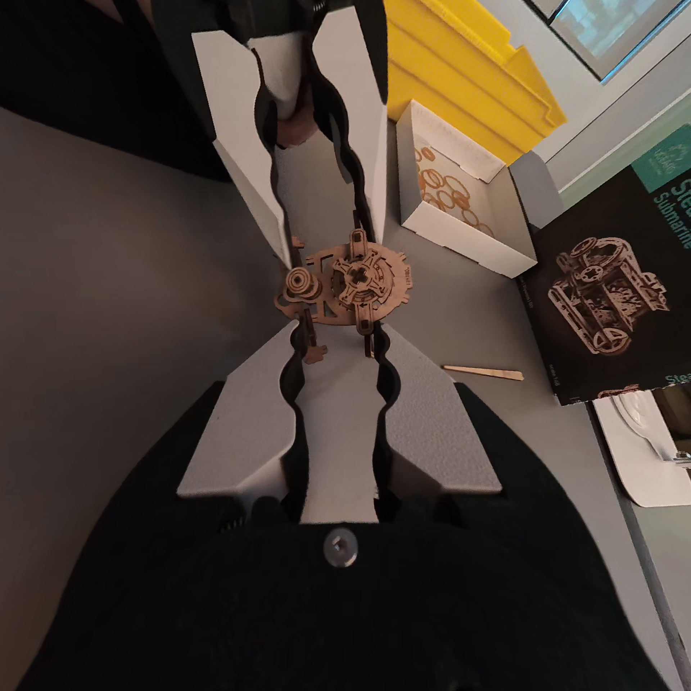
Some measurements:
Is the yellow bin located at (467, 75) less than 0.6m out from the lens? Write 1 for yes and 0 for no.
1
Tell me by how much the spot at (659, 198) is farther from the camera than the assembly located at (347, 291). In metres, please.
The spot at (659, 198) is 0.109m farther back.
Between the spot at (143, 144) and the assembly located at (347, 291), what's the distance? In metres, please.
~0.175m
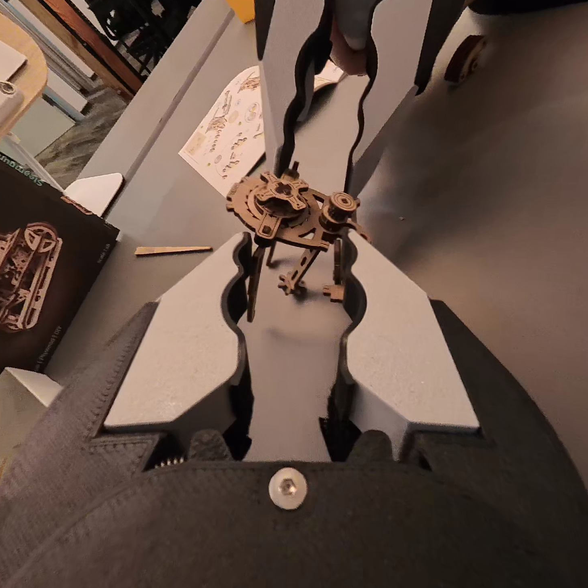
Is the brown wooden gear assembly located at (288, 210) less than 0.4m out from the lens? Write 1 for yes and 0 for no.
1
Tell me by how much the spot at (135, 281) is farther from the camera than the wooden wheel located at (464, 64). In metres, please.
The spot at (135, 281) is 0.104m farther back.
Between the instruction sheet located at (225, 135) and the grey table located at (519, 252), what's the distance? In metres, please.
~0.295m
